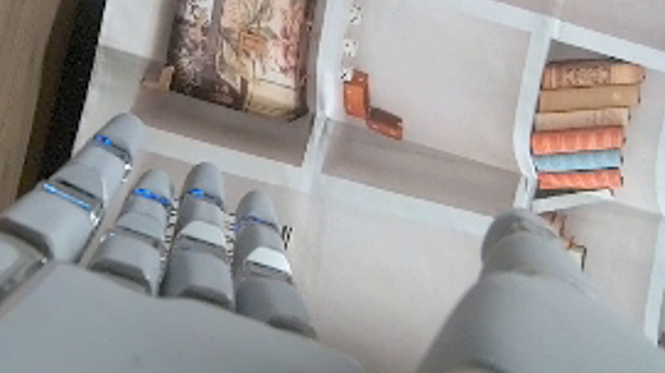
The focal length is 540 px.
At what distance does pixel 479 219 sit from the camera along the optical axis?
502mm

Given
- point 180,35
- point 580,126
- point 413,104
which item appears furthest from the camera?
point 580,126

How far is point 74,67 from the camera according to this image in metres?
0.45

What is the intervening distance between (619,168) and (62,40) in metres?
0.53

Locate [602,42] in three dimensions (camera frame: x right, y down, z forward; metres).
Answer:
(0.265, -0.132, 0.548)

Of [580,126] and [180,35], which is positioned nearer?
[180,35]

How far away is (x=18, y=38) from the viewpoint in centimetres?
35.8

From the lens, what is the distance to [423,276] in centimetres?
48.5

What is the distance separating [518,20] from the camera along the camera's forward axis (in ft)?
1.73

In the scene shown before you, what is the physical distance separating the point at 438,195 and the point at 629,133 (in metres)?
0.22

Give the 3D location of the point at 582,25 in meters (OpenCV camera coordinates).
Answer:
(0.244, -0.146, 0.543)

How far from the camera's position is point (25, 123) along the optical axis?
1.329ft

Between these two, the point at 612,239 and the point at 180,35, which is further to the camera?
the point at 612,239

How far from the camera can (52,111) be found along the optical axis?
455 mm

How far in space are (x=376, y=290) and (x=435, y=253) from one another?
0.06 metres

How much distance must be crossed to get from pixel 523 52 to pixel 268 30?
0.812 feet

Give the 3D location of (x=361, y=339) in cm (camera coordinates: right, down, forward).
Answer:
(2.4, 12.1, 47.0)

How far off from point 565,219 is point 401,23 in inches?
9.09

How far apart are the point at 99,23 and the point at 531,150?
0.41 meters

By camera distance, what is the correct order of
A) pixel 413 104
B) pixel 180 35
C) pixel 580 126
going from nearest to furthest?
pixel 180 35 → pixel 413 104 → pixel 580 126

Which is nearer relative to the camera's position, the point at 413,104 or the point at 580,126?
the point at 413,104

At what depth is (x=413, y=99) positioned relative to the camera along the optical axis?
0.50m

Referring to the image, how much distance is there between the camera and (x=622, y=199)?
54.6 centimetres
